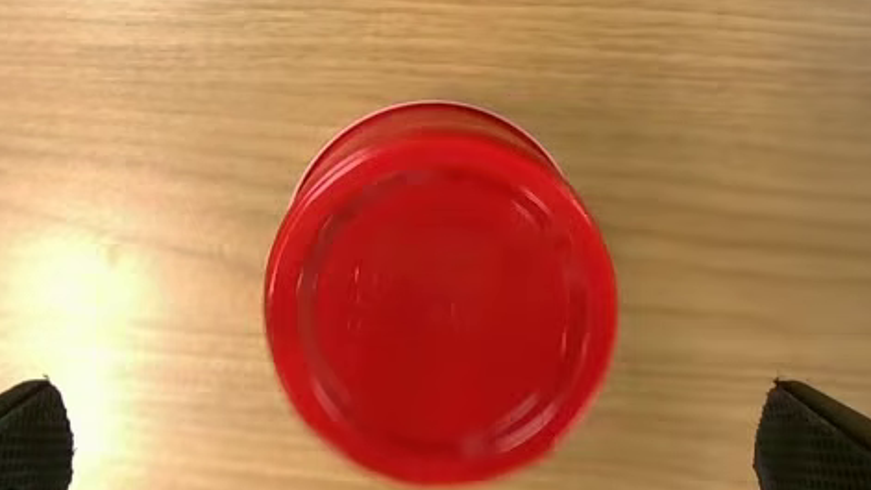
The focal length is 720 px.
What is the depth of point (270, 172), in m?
0.24
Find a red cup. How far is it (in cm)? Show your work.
Pixel: (444, 298)
Opposite edges: (267, 294), (616, 294)
Span in pixels = 616 - 267 = 349 px
Real span ≈ 6.1 cm
Distance = focal length × real span / span in pixels = 720 × 6.1 / 349 = 12.6 cm
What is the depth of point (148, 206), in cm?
24.0
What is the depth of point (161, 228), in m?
0.24
